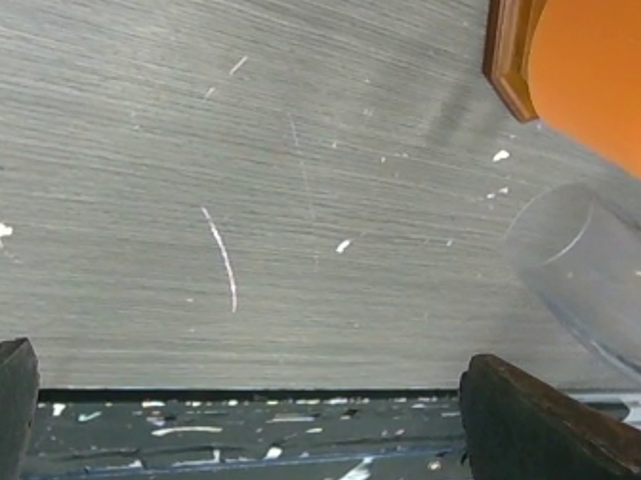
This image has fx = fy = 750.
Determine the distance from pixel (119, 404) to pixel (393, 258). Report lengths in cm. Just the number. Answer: 18.5
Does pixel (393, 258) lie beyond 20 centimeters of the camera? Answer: yes
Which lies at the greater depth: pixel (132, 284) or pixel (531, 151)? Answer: pixel (531, 151)
